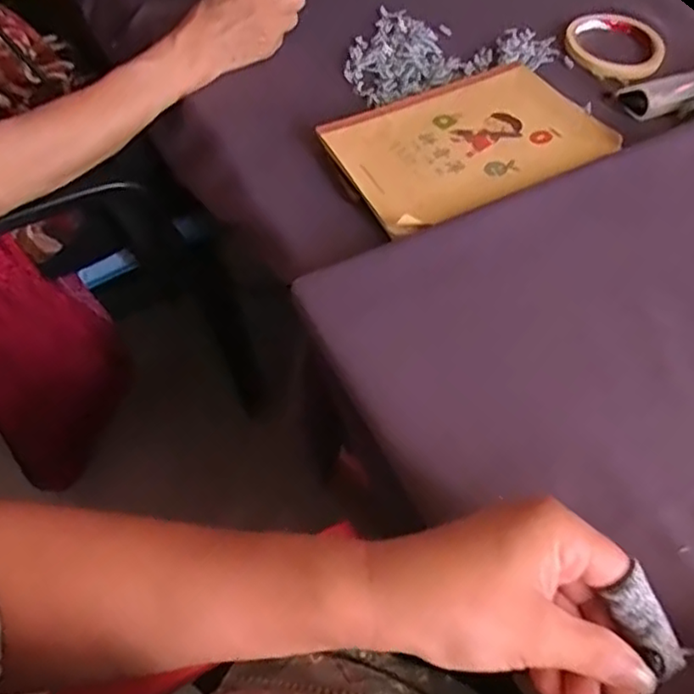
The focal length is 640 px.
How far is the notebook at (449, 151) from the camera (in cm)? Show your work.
Edge pixels: (316, 130), (620, 147)
Physical size ~ 25.3 cm
Size in the image = sqrt((620 - 316)**2 + (147 - 130)**2) = 304 px
Distance from the camera = focal length * physical size / size in the image = 640 * 25.3 / 304 = 53.3 cm
